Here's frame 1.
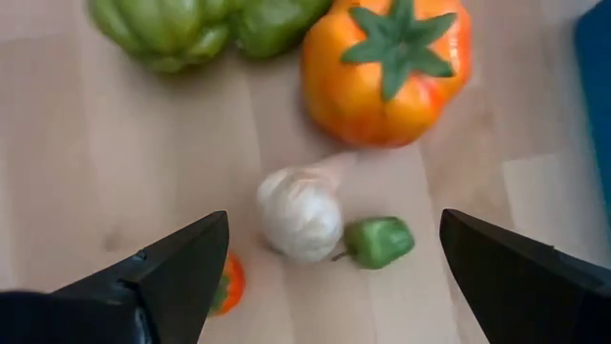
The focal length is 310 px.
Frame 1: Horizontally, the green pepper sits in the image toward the left.
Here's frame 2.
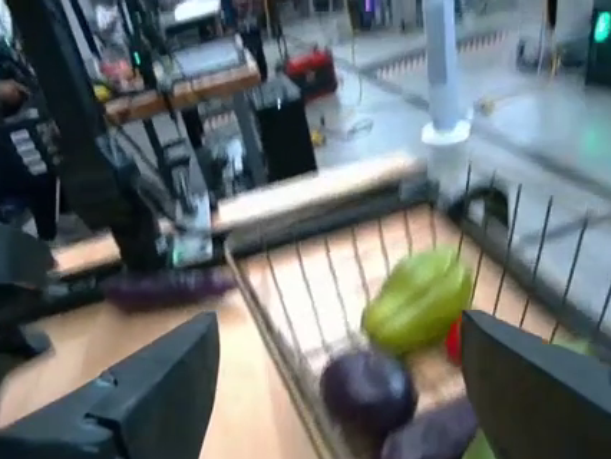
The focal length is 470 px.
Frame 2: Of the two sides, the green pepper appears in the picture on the right.
